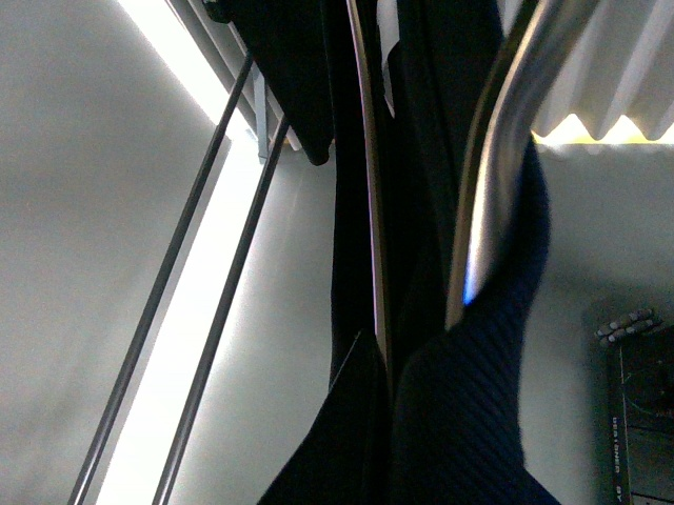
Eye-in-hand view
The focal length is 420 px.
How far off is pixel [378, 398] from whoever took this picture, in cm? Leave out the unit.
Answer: 7.8
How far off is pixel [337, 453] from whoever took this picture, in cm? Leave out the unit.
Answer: 6.1
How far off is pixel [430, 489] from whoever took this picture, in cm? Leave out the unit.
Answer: 6.3
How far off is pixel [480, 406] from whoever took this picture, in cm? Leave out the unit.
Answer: 6.9
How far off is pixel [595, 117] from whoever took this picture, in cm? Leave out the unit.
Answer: 127.3
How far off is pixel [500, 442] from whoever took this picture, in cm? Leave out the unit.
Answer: 6.5
